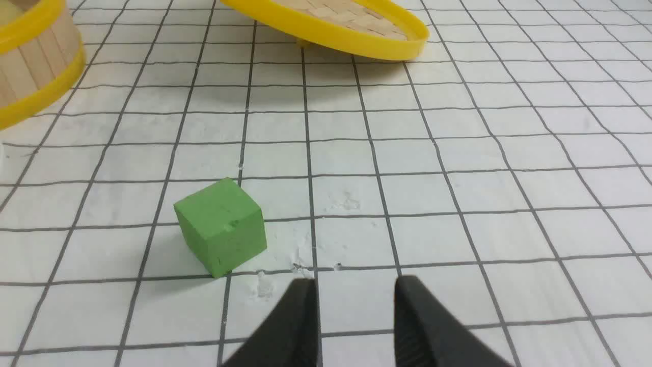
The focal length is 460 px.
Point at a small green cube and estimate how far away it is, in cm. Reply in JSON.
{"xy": [221, 231], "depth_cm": 23.6}
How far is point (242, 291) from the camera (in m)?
0.251
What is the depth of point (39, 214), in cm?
28.9
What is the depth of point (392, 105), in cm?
38.3
